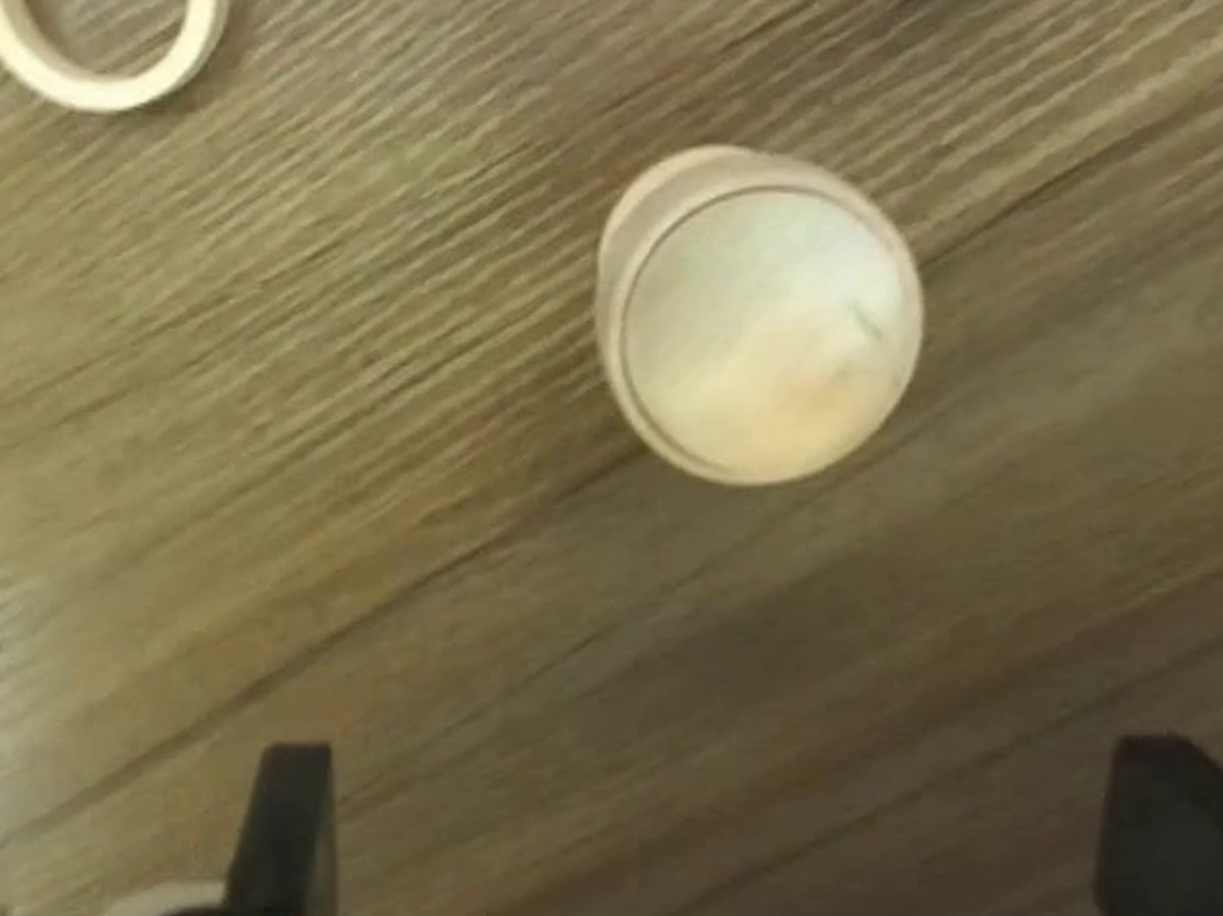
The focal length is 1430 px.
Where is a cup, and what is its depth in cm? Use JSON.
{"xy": [755, 263], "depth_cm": 21.4}
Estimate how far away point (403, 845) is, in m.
0.330
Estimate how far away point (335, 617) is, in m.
0.304
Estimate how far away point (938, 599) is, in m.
0.297
